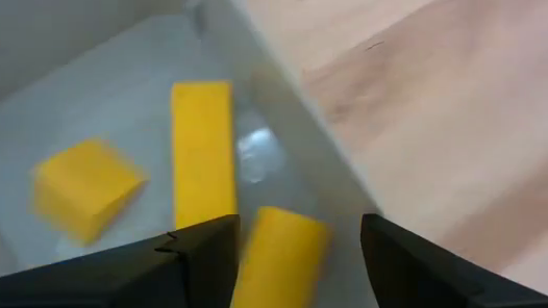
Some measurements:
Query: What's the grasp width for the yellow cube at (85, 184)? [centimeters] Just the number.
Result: 3.5
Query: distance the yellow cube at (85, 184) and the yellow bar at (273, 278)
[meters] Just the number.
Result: 0.084
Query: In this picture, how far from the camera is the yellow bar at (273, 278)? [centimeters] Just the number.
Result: 11.9
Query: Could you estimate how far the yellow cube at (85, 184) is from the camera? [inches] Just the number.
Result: 5.3
